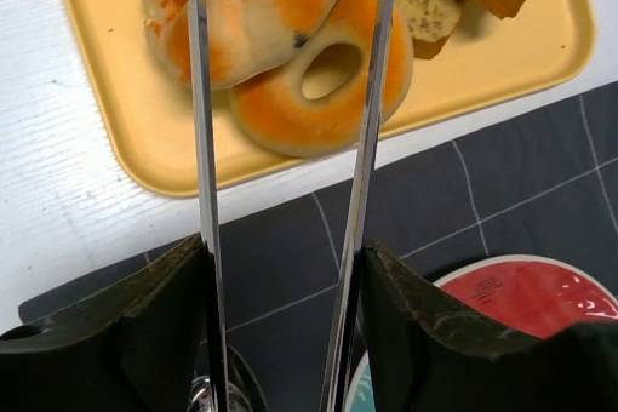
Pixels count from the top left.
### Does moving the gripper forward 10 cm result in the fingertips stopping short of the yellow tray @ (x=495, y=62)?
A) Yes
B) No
A

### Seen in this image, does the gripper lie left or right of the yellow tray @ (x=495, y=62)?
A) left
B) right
A

